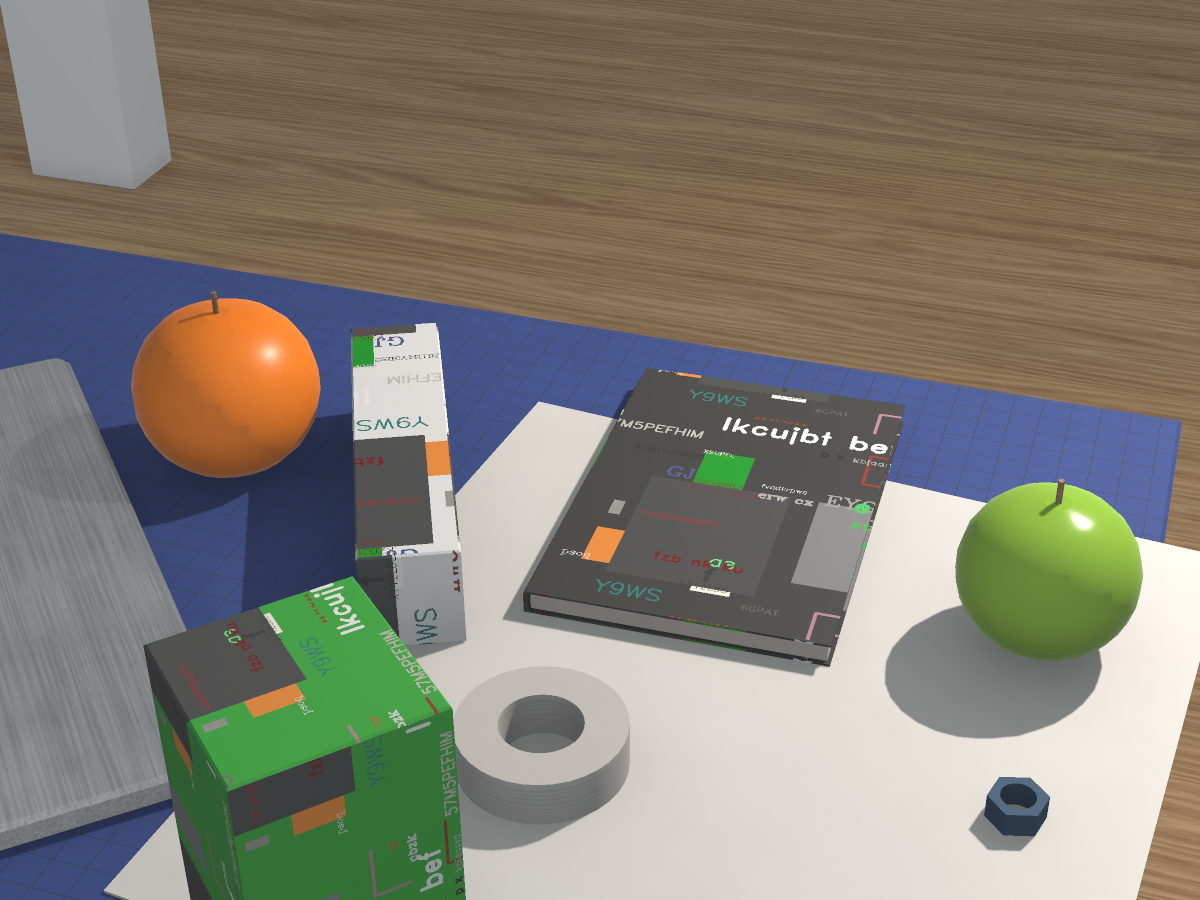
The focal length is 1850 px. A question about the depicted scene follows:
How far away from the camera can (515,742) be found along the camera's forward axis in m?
0.696

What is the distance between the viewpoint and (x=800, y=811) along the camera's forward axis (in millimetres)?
664

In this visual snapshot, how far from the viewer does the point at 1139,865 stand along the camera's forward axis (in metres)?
0.640

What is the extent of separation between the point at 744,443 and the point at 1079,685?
0.199 metres

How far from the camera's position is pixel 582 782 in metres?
0.654

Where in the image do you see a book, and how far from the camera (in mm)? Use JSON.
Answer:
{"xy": [723, 516], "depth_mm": 799}

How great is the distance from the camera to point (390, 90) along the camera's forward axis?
10.945ft

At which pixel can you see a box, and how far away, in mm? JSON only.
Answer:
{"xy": [405, 484], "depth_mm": 760}

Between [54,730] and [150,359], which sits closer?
[54,730]

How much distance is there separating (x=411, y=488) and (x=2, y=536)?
18.2 centimetres

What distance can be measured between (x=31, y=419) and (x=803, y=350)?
1764 millimetres

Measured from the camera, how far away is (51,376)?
90.1cm

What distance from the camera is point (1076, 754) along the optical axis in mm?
687

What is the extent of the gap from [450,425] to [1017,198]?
2.213m

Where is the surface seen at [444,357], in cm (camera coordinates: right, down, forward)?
(-7.9, -4.7, 93.9)

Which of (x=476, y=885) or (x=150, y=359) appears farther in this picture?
(x=150, y=359)

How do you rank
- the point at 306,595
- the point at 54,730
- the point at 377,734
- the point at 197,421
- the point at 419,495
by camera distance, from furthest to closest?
the point at 197,421 → the point at 419,495 → the point at 54,730 → the point at 306,595 → the point at 377,734

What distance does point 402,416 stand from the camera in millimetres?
804

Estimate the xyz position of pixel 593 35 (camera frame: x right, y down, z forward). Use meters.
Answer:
(-0.012, -0.797, 3.557)
